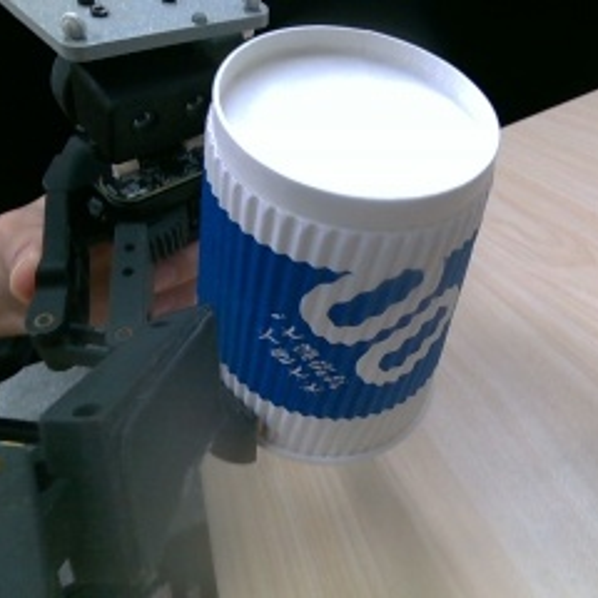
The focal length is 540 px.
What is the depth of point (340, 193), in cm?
9.0
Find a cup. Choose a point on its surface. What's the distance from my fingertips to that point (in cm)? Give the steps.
Where the fingertips would meet: pixel (423, 329), depth ~ 11.2 cm
Cup: pixel (352, 125), depth ~ 10.6 cm
Forward = object depth - fingertip depth = 10.6 - 11.2 = -0.6 cm
Right of the fingertips ~ -1.4 cm
Down from the fingertips ~ -4.0 cm
Total distance = sqrt(forward**2 + right**2 + down**2) = sqrt((-0.6)**2 + (-1.4)**2 + (-4.0)**2) = 4.3 cm
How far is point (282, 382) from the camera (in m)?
0.12
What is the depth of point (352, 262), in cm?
9.8
